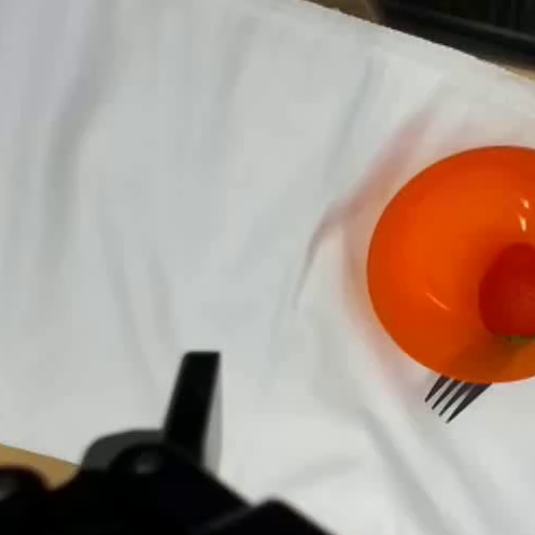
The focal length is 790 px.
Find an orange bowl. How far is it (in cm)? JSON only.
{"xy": [494, 197], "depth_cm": 38.0}
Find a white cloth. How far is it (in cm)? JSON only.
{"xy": [107, 141], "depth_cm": 41.6}
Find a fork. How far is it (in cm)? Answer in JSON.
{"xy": [447, 385], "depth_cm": 44.7}
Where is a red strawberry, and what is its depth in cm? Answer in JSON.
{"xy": [523, 289], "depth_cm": 38.0}
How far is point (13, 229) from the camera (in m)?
0.442
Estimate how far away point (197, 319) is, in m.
0.450
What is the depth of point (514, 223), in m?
0.389
